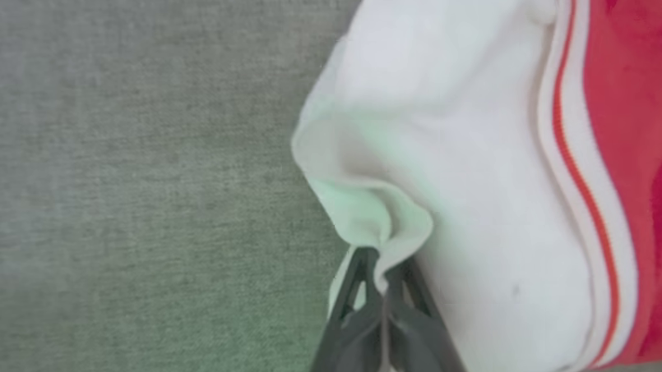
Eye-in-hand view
1. What depth would a depth sensor at the camera report for the surface at column 105, row 324? Reply in plain English.
The picture puts the surface at column 105, row 324 at a depth of 0.127 m.
2. dist the surface at column 223, row 328 to the surface at column 36, row 144? Reply in plain English.
Going straight from the surface at column 223, row 328 to the surface at column 36, row 144 covers 0.079 m.
3. What's the camera depth reading for the surface at column 36, row 144? Reply in plain English.
Seen from the camera, the surface at column 36, row 144 lies at a depth of 0.131 m.
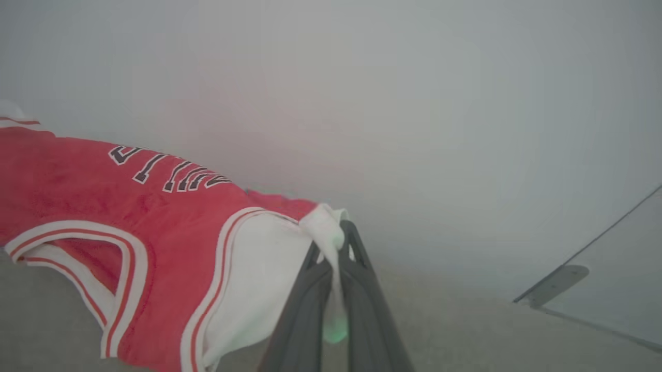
4. What depth would a depth sensor at the camera report for the surface at column 288, row 122? Reply in plain English.
The picture puts the surface at column 288, row 122 at a depth of 0.338 m.
5. dist the surface at column 529, row 99 to the surface at column 294, row 159? Reply in plain English.
Going straight from the surface at column 529, row 99 to the surface at column 294, row 159 covers 0.288 m.
6. What's the camera depth reading for the surface at column 405, row 300? Reply in plain English.
Seen from the camera, the surface at column 405, row 300 lies at a depth of 0.262 m.
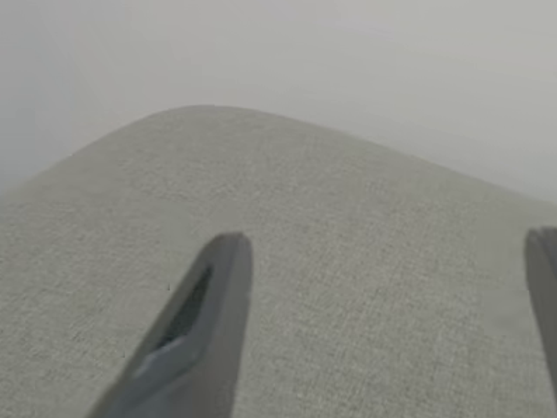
7. What depth would a depth sensor at the camera report for the surface at column 423, row 286? Reply in plain English.
The picture puts the surface at column 423, row 286 at a depth of 0.347 m.
8. dist the surface at column 178, row 349 to the surface at column 195, row 156? Reply in plain English.
Going straight from the surface at column 178, row 349 to the surface at column 195, row 156 covers 0.365 m.
9. What's the camera depth reading for the surface at column 178, row 349? Reply in plain English.
Seen from the camera, the surface at column 178, row 349 lies at a depth of 0.087 m.
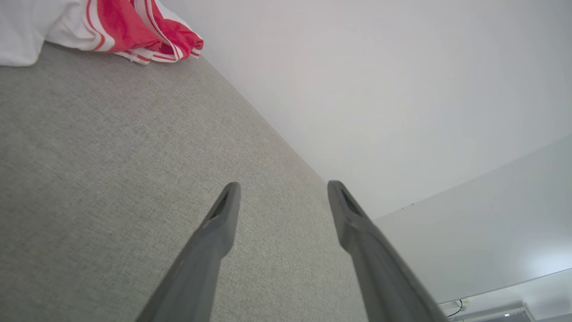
10. What depth would a depth sensor at the camera report for the surface at column 343, row 118? Reply in plain English.
The picture puts the surface at column 343, row 118 at a depth of 0.595 m.
11. dist the surface at column 401, row 183 to the surface at column 432, row 167? Reply in plain English.
Going straight from the surface at column 401, row 183 to the surface at column 432, row 167 covers 0.105 m.
12. What's the camera depth reading for the surface at column 69, row 300? Reply in plain English.
Seen from the camera, the surface at column 69, row 300 lies at a depth of 0.117 m.
